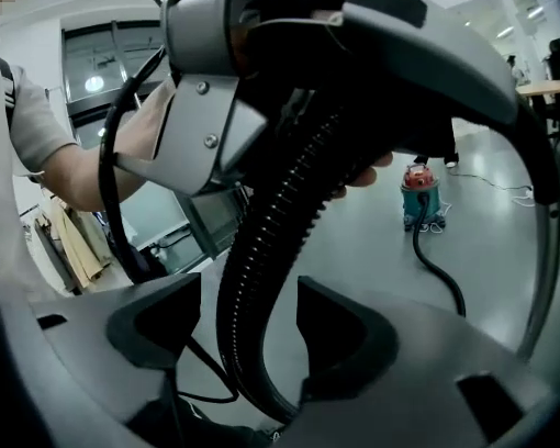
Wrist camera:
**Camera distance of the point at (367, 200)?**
about 206.6 centimetres

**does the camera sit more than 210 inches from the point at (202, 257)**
nope

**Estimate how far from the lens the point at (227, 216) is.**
about 251.1 centimetres

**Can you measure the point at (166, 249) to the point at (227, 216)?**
about 103.5 centimetres

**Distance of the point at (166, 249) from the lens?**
about 186.1 centimetres

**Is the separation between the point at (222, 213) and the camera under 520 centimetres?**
yep

